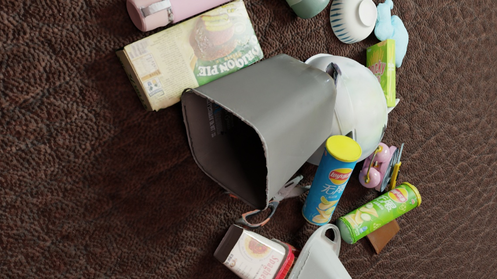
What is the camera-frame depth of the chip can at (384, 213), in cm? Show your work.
Edge pixels: (340, 234), (418, 191)
Physical size across the line of sight ≈ 22.3 cm
Apparent size = √((418 − 340)² + (234 − 191)²) = 89 px
Focal length ≈ 400 px
Depth = focal length × physical size ÷ apparent size = 400 × 22.3 ÷ 89 = 100.2 cm
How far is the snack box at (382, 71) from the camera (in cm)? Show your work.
Edge pixels: (386, 39), (388, 107)
Physical size across the line of sight ≈ 16.3 cm
Apparent size = √((388 − 386)² + (107 − 39)²) = 68 px
Depth = focal length × physical size ÷ apparent size = 400 × 16.3 ÷ 68 = 95.9 cm
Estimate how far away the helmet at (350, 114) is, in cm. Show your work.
Edge pixels: (322, 53), (360, 161)
Physical size across the line of sight ≈ 24.9 cm
Apparent size = √((360 − 322)² + (161 − 53)²) = 114 px
Depth = focal length × physical size ÷ apparent size = 400 × 24.9 ÷ 114 = 87.4 cm
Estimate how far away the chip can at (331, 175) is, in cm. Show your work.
Edge pixels: (348, 137), (308, 222)
Physical size across the line of sight ≈ 19.7 cm
Apparent size = √((348 − 308)² + (222 − 137)²) = 94 px
Depth = focal length × physical size ÷ apparent size = 400 × 19.7 ÷ 94 = 83.8 cm
